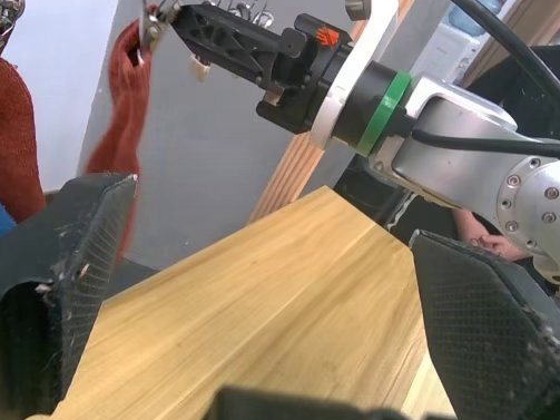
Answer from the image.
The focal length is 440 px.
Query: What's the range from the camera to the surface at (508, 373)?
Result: approximately 74 mm
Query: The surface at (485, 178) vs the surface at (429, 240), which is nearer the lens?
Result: the surface at (429, 240)
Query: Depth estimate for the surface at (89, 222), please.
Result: approximately 70 mm
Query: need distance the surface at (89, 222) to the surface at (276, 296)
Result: approximately 415 mm
